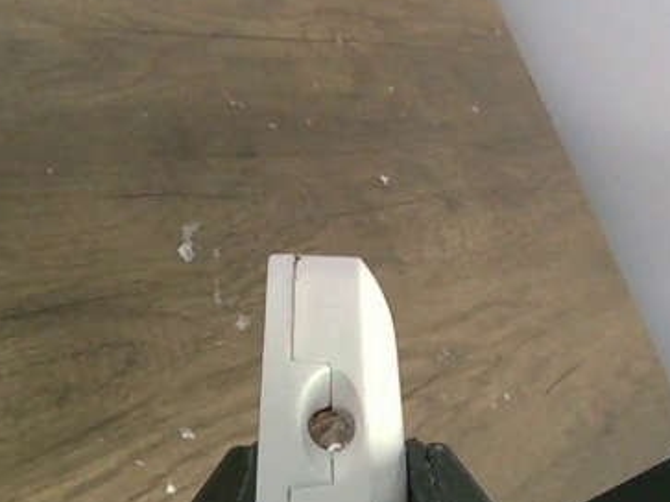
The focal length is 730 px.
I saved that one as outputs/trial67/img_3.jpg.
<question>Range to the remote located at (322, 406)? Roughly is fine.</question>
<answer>Approx. 9 cm.</answer>
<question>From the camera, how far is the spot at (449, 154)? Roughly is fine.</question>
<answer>Approx. 56 cm.</answer>
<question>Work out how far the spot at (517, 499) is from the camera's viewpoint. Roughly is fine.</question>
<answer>Approx. 46 cm.</answer>
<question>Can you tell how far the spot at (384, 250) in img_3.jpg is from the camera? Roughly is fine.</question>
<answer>Approx. 45 cm.</answer>
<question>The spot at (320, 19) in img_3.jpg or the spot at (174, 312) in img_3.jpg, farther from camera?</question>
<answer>The spot at (320, 19) in img_3.jpg.</answer>
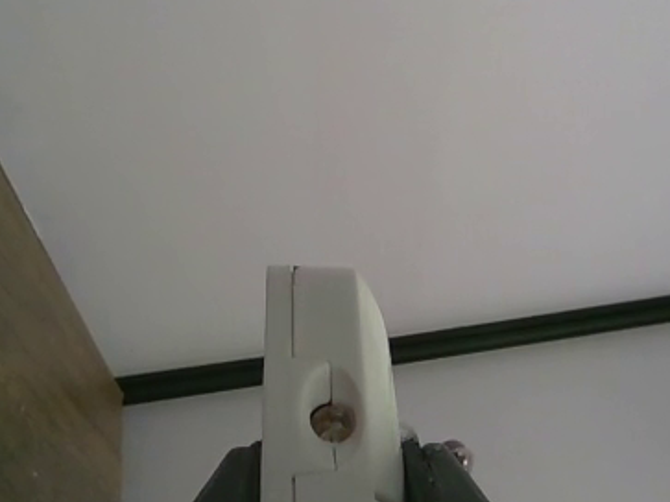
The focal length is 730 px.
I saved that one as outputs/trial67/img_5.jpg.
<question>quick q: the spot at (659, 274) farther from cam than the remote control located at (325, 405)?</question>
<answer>Yes.</answer>
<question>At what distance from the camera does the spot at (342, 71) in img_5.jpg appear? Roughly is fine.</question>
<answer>Approx. 63 cm.</answer>
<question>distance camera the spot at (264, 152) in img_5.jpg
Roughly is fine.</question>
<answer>Approx. 69 cm.</answer>
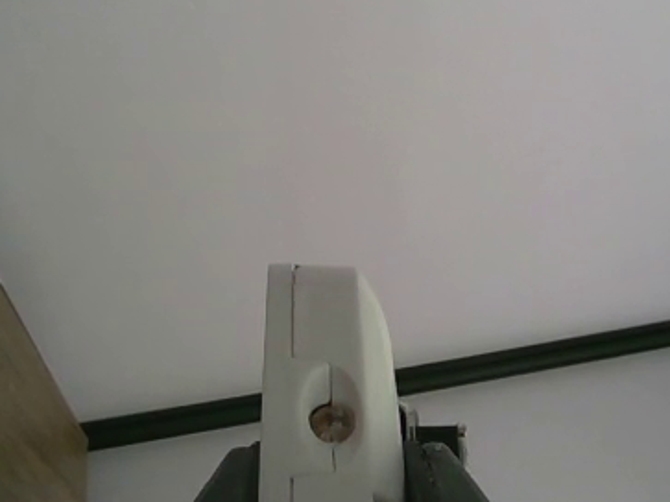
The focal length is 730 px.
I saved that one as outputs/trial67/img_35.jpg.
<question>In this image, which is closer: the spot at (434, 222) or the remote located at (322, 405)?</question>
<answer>The remote located at (322, 405).</answer>
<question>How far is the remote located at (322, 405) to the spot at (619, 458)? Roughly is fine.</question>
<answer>Approx. 97 cm.</answer>
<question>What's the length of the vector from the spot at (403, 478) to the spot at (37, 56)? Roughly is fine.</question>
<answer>Approx. 55 cm.</answer>
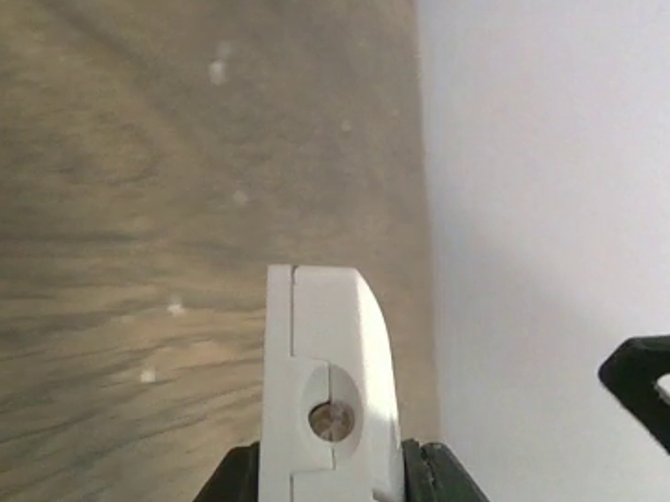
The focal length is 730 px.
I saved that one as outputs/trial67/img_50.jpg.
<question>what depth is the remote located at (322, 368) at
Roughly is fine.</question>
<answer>Approx. 9 cm.</answer>
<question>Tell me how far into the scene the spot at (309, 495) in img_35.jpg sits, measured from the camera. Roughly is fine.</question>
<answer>Approx. 8 cm.</answer>
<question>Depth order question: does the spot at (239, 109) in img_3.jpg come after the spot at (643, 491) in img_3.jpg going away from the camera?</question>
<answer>Yes.</answer>
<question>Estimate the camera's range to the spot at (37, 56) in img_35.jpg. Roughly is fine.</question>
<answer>Approx. 55 cm.</answer>
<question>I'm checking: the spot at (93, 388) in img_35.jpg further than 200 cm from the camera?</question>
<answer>No.</answer>
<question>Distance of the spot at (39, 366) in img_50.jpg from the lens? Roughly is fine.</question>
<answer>Approx. 14 cm.</answer>
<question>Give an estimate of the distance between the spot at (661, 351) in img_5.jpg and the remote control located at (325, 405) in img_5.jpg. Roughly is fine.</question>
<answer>Approx. 103 cm.</answer>
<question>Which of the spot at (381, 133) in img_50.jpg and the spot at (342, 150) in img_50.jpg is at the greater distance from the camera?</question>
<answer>The spot at (381, 133) in img_50.jpg.</answer>
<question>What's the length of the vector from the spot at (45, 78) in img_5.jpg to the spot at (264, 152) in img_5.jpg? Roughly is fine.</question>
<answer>Approx. 21 cm.</answer>
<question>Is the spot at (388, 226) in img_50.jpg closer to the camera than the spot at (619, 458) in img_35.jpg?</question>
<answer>Yes.</answer>
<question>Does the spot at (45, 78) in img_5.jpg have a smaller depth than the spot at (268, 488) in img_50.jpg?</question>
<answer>No.</answer>
